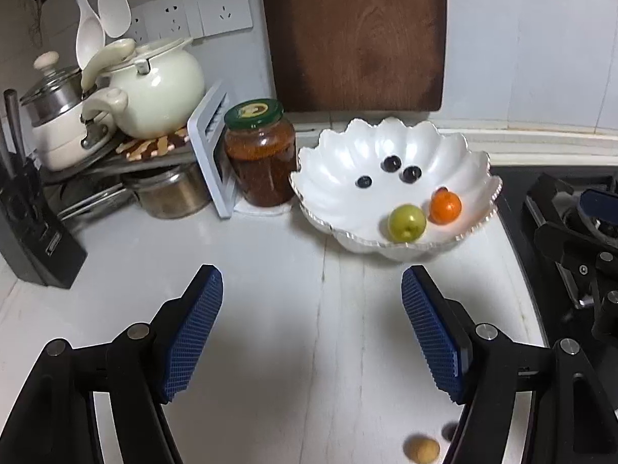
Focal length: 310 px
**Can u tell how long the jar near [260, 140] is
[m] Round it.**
Roughly 0.16 m.

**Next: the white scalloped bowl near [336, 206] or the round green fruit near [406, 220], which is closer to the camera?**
That would be the round green fruit.

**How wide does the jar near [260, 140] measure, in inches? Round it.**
Probably around 4 in.

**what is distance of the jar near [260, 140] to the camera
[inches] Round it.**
Around 16 in.

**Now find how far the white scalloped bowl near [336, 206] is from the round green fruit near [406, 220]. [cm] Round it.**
About 12 cm apart.

